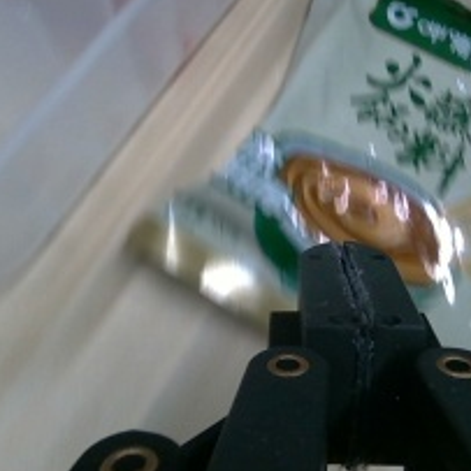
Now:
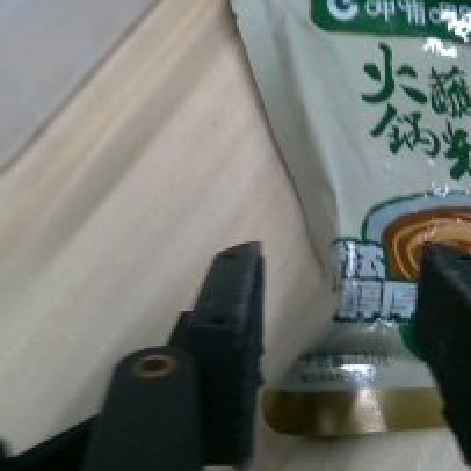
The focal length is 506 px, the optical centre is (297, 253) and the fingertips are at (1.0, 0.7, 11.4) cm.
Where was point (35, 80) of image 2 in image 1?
[51, 185]
